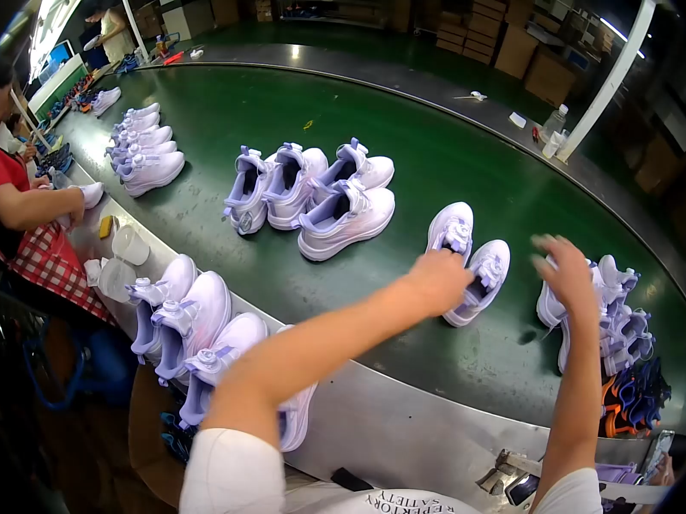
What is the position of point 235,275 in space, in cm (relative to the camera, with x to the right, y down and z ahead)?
(-22.3, 4.0, 51.8)

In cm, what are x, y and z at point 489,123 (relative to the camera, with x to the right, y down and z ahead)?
(50.5, -45.9, 72.5)

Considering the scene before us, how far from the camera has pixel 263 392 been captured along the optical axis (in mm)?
192

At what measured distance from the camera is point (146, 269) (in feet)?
1.63

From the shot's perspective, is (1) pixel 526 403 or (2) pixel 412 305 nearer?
(2) pixel 412 305

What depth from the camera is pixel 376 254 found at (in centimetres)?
56.0

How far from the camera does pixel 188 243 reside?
548mm

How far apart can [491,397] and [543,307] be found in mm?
233

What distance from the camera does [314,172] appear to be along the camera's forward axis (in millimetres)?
543

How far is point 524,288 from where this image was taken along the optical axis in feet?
1.70

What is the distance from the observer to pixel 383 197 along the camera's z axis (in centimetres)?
53.2

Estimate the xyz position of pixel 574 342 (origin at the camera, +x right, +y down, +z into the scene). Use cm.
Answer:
(28.3, 10.9, 21.9)

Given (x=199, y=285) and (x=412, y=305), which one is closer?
(x=412, y=305)

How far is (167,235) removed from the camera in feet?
1.84

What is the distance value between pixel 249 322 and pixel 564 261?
0.49 metres

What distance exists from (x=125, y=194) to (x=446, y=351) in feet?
3.21

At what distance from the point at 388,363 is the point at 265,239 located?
357mm

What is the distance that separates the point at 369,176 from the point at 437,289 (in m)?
0.33

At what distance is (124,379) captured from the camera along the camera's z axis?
2.461 ft

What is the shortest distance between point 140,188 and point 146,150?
4.53 inches
